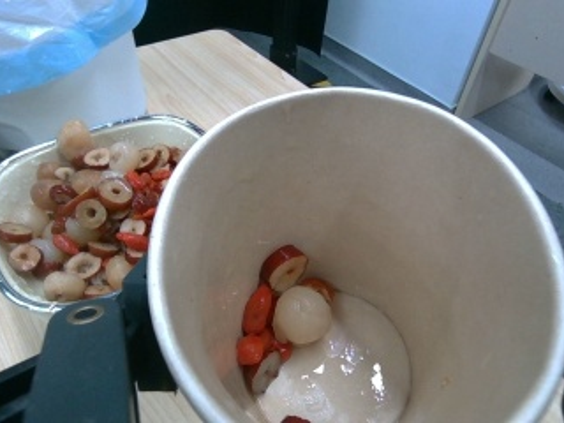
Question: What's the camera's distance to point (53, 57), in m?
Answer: 0.31 m.

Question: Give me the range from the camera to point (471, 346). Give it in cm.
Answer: Its depth is about 9 cm.

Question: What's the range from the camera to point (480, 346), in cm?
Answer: The camera is 8 cm from point (480, 346).

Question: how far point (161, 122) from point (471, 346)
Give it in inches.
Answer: The distance is about 10 in.

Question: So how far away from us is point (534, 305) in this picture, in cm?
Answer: Point (534, 305) sits about 7 cm away.

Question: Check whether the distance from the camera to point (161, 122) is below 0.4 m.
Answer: yes

